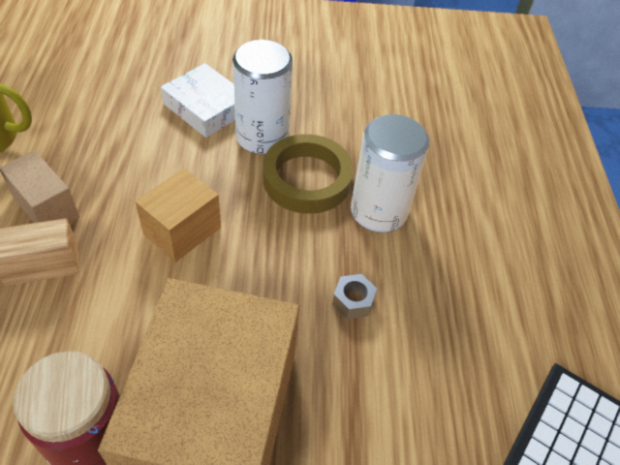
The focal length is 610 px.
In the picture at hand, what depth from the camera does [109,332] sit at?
1.943 feet

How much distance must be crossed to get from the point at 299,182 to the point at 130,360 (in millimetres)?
282

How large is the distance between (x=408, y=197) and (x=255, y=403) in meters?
0.291

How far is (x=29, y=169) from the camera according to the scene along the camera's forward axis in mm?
647

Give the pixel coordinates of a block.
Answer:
[38, 252]

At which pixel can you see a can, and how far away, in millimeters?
(262, 94), 672 millimeters

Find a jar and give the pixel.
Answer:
(66, 407)

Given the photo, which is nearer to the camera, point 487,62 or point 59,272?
point 59,272

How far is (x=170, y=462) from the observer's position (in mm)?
425

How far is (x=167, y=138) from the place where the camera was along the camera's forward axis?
0.758m

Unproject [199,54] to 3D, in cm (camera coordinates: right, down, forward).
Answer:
(-15.6, -25.0, 86.2)

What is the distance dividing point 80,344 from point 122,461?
0.578ft

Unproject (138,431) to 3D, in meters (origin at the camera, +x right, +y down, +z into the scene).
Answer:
(-0.123, 0.142, 0.437)

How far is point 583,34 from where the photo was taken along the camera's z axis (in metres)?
2.043

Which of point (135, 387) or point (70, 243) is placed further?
point (70, 243)

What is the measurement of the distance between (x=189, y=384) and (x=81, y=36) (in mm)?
613

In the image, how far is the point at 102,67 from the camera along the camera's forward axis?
0.832 meters

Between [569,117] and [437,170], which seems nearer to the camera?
[437,170]

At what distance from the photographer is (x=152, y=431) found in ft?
1.436

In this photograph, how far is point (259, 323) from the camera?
0.496 m
